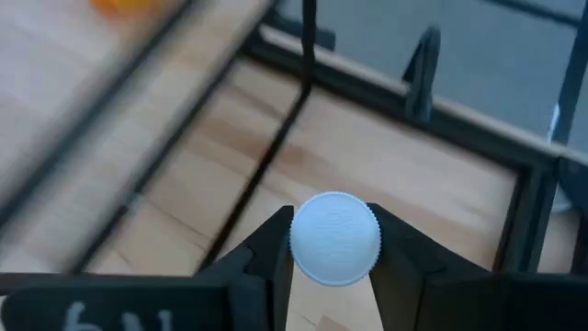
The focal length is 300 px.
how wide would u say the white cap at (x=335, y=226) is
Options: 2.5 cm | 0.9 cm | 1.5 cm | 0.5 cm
2.5 cm
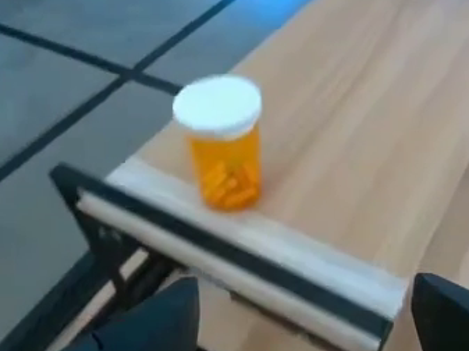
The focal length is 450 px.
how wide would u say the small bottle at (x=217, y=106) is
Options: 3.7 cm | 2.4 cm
3.7 cm
